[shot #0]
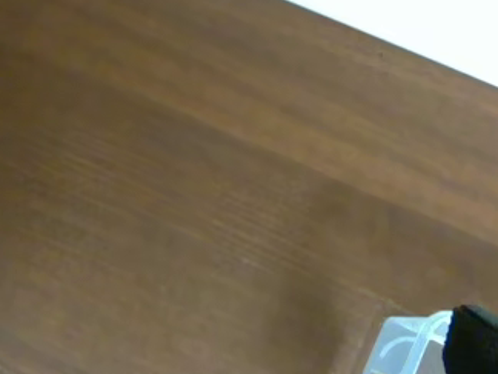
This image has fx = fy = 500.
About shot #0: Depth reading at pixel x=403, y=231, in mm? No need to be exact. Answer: roughly 465 mm
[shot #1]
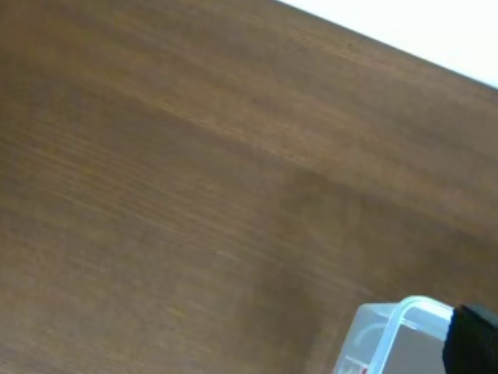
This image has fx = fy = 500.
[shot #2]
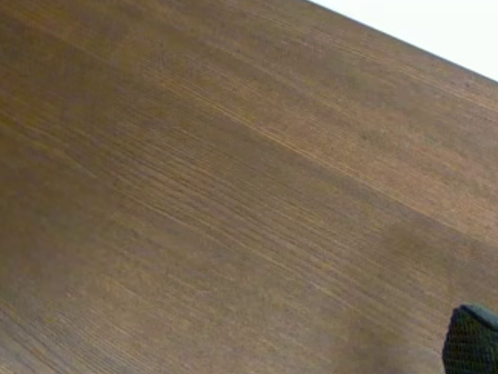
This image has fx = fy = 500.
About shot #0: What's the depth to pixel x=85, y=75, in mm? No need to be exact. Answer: roughly 455 mm
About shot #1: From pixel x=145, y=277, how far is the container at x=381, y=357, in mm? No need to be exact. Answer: roughly 199 mm
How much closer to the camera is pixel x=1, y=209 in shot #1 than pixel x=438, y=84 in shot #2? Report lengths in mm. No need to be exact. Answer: 67 mm
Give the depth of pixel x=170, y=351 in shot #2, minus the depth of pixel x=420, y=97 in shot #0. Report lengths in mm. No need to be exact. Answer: -70 mm
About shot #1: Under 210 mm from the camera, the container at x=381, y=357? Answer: no
